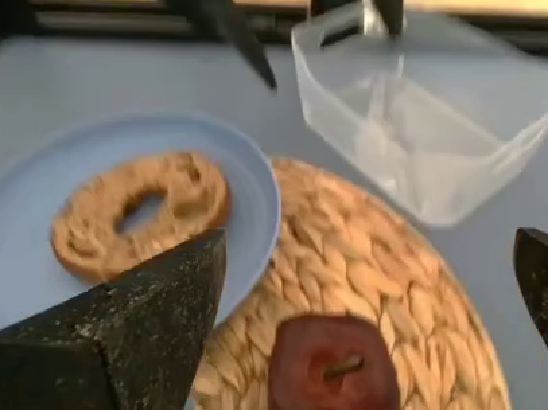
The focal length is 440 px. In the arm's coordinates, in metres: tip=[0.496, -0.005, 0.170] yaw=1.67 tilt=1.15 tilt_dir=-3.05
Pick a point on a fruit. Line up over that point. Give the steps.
Fruit: at (327, 363)
Where the gripper would land: (351, 378)
Gap right in the picture ~ -0.009 m
Gap up in the picture ~ 0.006 m
Picture right, in the arm's axes = (cos(yaw), sin(yaw)) = (cos(1.67), sin(1.67)) = (-0.099, 0.995)
Picture up, in the arm's axes = (-sin(yaw), cos(yaw)) = (-0.995, -0.099)
Move = gap right * picture right + gap up * picture up = -0.009 * (-0.099, 0.995) + 0.006 * (-0.995, -0.099) = (-0.005, -0.010) m
Goal = tip + move = (0.496, -0.005) + (-0.005, -0.010) = (0.491, -0.015) m
Distance to move = sqrt((-0.005)**2 + (-0.010)**2) = 0.011 m
Already lined up (within 0.02 m)? 0.011 < 0.02, so yes
